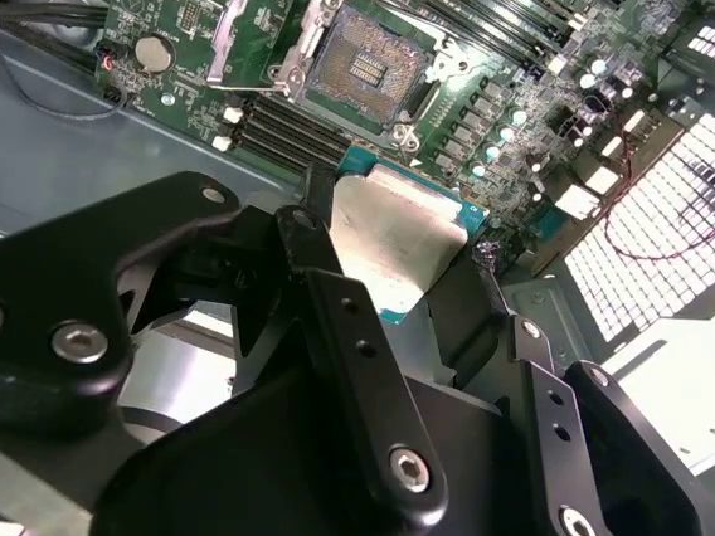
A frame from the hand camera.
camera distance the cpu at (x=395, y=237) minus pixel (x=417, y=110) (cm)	-15
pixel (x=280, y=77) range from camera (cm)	29
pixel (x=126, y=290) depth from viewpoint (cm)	8
